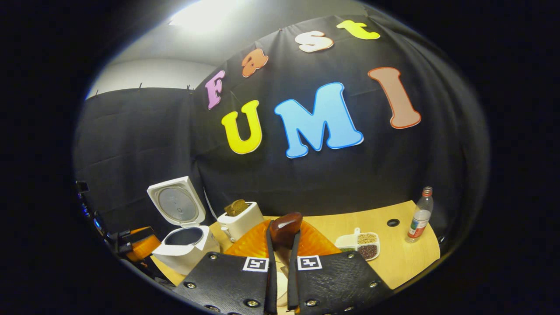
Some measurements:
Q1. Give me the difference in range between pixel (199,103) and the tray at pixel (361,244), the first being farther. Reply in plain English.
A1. 66.7 cm.

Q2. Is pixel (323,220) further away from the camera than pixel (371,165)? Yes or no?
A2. Yes

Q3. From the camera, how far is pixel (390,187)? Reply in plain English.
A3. It's 43.7 cm away.

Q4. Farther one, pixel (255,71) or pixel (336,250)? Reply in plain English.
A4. I think pixel (255,71).

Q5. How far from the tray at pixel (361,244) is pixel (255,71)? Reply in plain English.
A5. approx 106.4 cm

